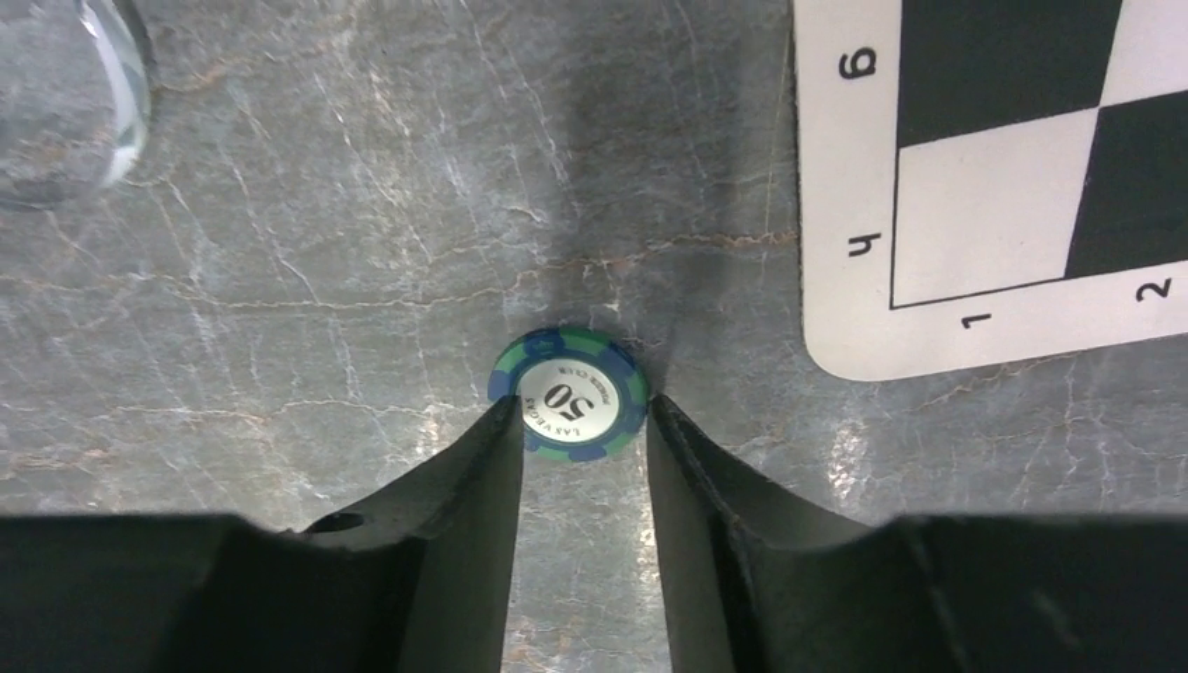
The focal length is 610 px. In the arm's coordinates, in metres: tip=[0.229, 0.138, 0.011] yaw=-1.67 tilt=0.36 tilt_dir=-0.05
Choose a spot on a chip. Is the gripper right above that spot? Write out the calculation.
Chip: pixel (575, 377)
Going straight down, the gripper lands at: (584, 405)
Gap right in the picture ≈ -0.002 m
Gap up in the picture ≈ 0.008 m
Picture right, in the arm's axes = (cos(yaw), sin(yaw)) = (cos(-1.67), sin(-1.67)) = (-0.099, -0.995)
Picture up, in the arm's axes = (-sin(yaw), cos(yaw)) = (0.995, -0.099)
Move = gap right · picture right + gap up · picture up = -0.002 · (-0.099, -0.995) + 0.008 · (0.995, -0.099) = (0.008, 0.001) m
Goal = tip + move = (0.229, 0.138) + (0.008, 0.001) = (0.237, 0.139) m
Distance to move = √(0.008² + 0.001²) = 0.008 m
Lined up (within 0.02 m)? 0.008 < 0.02, so yes
